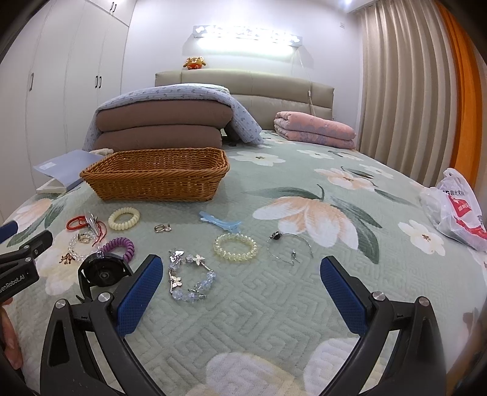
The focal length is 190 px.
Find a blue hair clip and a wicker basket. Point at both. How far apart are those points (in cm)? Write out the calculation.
Blue hair clip: pixel (229, 226), depth: about 25.9 cm
Wicker basket: pixel (186, 175), depth: about 27.1 cm
Difference in the image plane: about 9.8 cm
Depth difference = 27.1 - 25.9 = 1.2 cm
Total distance = sqrt(difference in the image plane^2 + depth difference^2) = sqrt(9.8^2 + 1.2^2) = 9.9 cm
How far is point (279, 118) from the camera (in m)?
1.52
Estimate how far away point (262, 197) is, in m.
0.36
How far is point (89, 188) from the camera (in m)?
0.34
